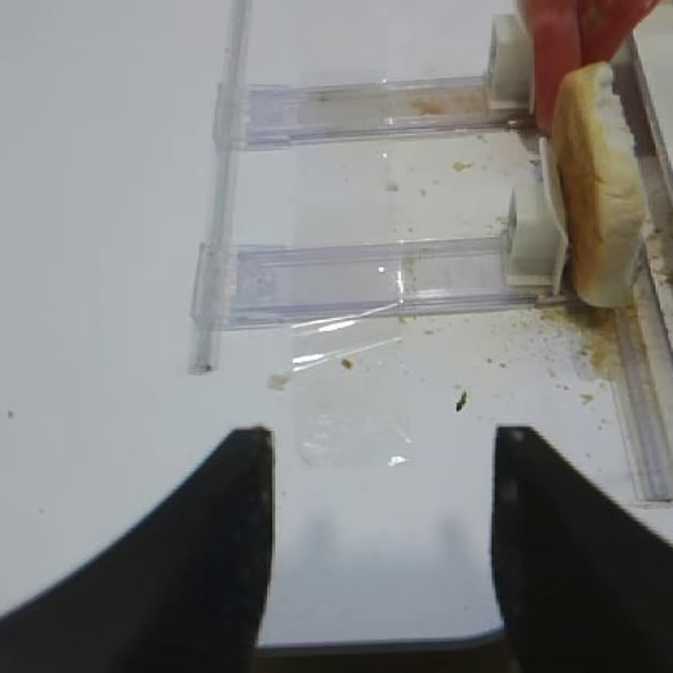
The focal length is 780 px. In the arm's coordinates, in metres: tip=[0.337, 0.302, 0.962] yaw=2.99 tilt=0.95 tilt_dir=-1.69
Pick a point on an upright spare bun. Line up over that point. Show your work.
Upright spare bun: pixel (600, 178)
Going straight down, the gripper lands at: (401, 653)
Gap right in the image ≈ 0.069 m
Gap up in the image ≈ 0.128 m
Image right, in the arm's axes = (cos(yaw), sin(yaw)) = (cos(2.99), sin(2.99)) = (-0.989, 0.151)
Image up, in the arm's axes = (-sin(yaw), cos(yaw)) = (-0.151, -0.989)
Move = gap right × image right + gap up × image up = 0.069 × (-0.989, 0.151) + 0.128 × (-0.151, -0.989) = (-0.088, -0.116) m
New position = tip + move = (0.337, 0.302) + (-0.088, -0.116) = (0.249, 0.186) m
Distance to move = √((-0.088)² + (-0.116)²) = 0.146 m
Already lined up (within 0.02 m)? 0.146 ≥ 0.02, so no
